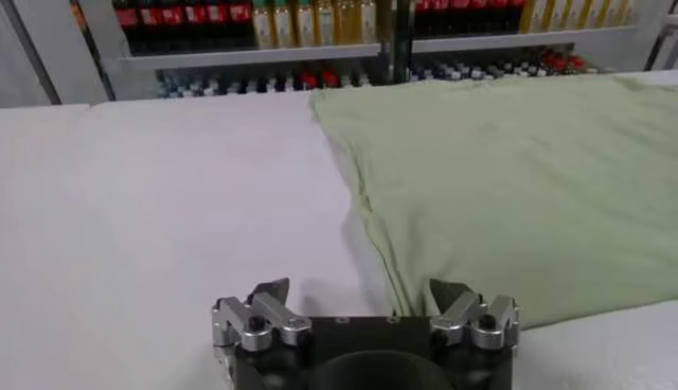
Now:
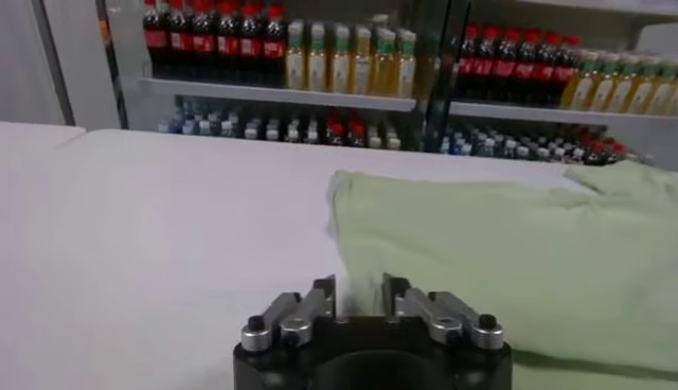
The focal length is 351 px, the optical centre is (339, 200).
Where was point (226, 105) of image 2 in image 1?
[205, 74]
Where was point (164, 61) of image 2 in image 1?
[139, 39]
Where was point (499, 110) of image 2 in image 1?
[460, 43]
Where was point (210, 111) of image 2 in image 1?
[191, 82]
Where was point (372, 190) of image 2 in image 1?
[322, 119]
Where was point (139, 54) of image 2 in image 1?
[115, 34]
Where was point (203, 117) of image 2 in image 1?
[186, 87]
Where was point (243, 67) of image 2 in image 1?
[214, 34]
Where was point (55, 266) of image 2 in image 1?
[102, 190]
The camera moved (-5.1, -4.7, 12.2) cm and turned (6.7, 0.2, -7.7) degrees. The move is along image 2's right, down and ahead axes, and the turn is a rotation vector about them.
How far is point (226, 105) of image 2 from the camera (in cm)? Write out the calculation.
In image 1: (205, 74)
Lens distortion: small
Without the rotation = (205, 74) rotated by (-6.7, -0.2, 7.7) degrees = (223, 102)
Disparity in x = 223 − 226 = -3 px, too small to triangulate
Depth by eye ≈ 137.7 cm
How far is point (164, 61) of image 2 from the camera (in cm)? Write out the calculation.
In image 1: (139, 39)
Lens distortion: small
Without the rotation = (139, 39) rotated by (-6.7, -0.2, 7.7) degrees = (167, 62)
Disparity in x = 167 − 164 = 3 px, too small to triangulate
Depth by eye ≈ 110.8 cm
